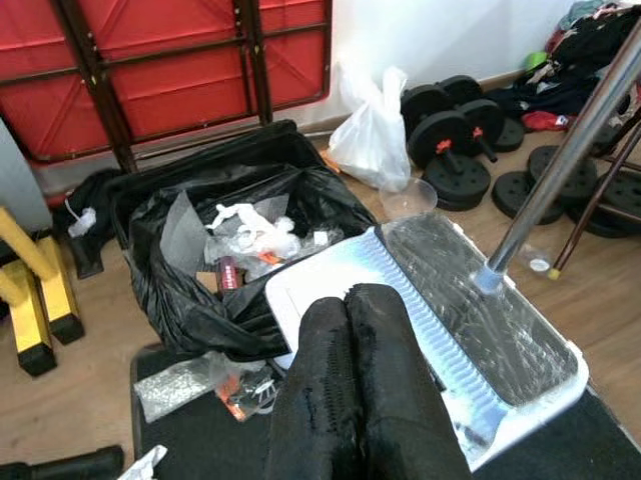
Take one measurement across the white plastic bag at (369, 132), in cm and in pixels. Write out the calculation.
Physical size ≈ 31.8 cm
Edges: (369, 78), (369, 184)
Size in pixels = 184 - 78 = 106 px
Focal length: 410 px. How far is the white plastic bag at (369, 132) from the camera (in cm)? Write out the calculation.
Depth = focal length × physical size / size in pixels = 410 × 31.8 / 106 = 123.0 cm
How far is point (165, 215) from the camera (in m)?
0.894
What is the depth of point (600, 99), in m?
0.308
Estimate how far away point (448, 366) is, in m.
0.397
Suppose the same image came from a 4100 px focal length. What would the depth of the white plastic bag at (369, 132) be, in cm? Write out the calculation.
Depth = focal length × physical size / size in pixels = 4100 × 31.8 / 106 = 1230.0 cm
